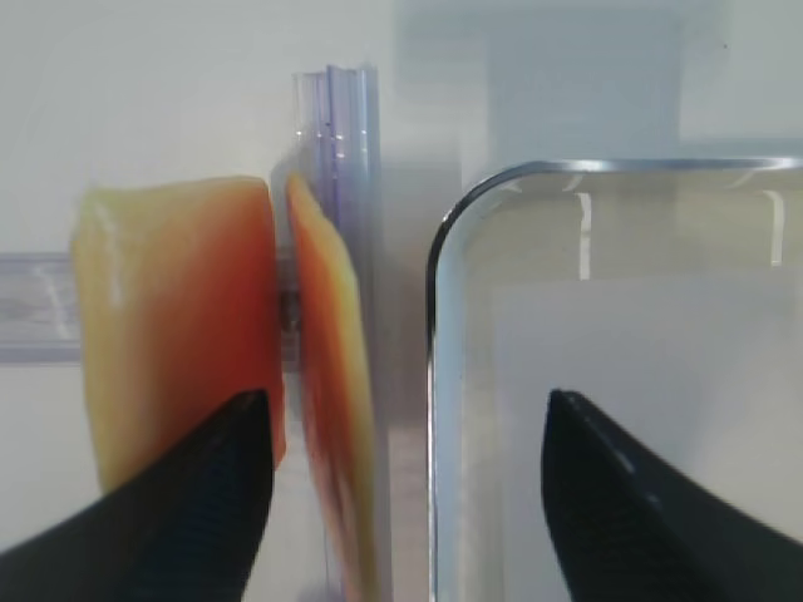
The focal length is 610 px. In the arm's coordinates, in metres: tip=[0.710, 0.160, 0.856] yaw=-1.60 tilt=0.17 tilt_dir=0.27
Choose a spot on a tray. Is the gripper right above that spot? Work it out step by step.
Tray: pixel (636, 285)
Spot straight below the gripper: (415, 320)
Gap right in the image ≈ 0.065 m
Gap up in the image ≈ 0.011 m
Image right, in the arm's axes = (cos(yaw), sin(yaw)) = (cos(-1.60), sin(-1.60)) = (-0.029, -1.000)
Image up, in the arm's axes = (-sin(yaw), cos(yaw)) = (1.000, -0.029)
Move = gap right × image right + gap up × image up = 0.065 × (-0.029, -1.000) + 0.011 × (1.000, -0.029) = (0.009, -0.065) m
New position = tip + move = (0.710, 0.160) + (0.009, -0.065) = (0.719, 0.095) m
Distance to move = √(0.009² + (-0.065)²) = 0.066 m
Lined up (within 0.02 m)? 0.066 ≥ 0.02, so no
